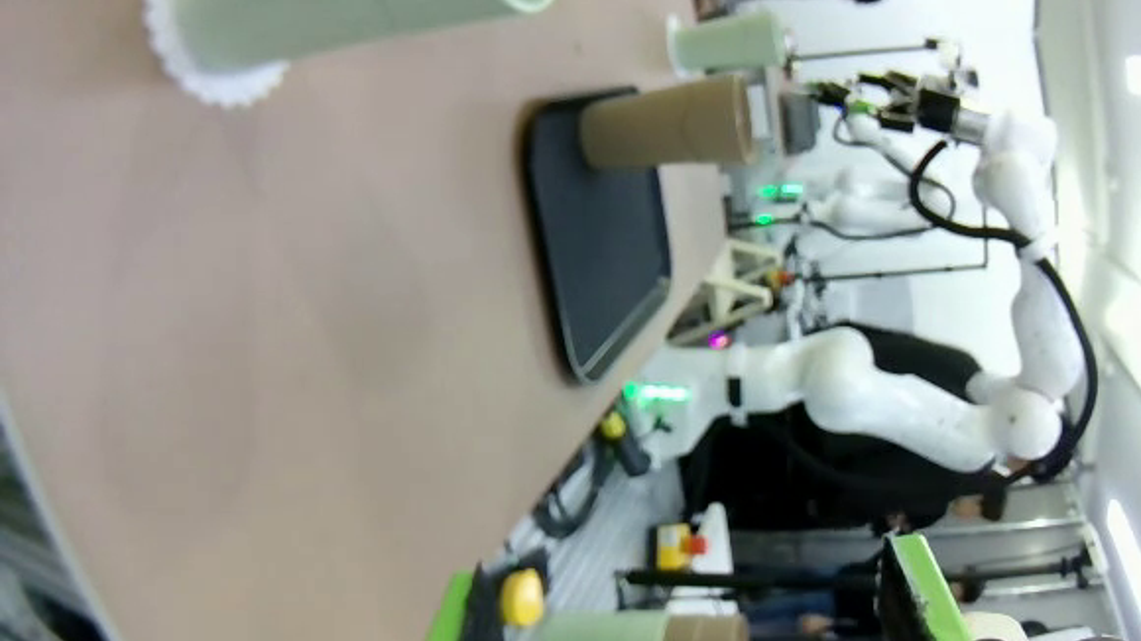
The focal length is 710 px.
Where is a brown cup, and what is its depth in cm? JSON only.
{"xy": [693, 122], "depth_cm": 55.7}
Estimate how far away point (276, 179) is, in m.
0.337
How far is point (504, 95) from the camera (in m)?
0.557
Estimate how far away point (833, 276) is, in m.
3.505
